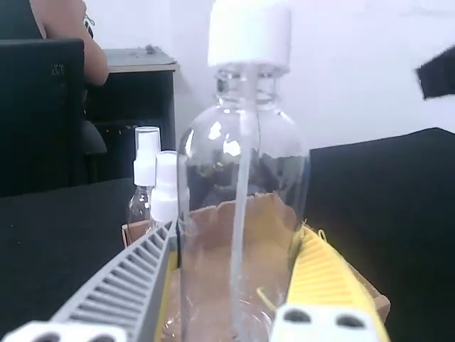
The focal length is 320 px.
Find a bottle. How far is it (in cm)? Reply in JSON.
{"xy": [244, 151], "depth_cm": 9.1}
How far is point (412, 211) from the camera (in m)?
0.44
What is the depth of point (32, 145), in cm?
66.9
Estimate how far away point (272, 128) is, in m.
0.09
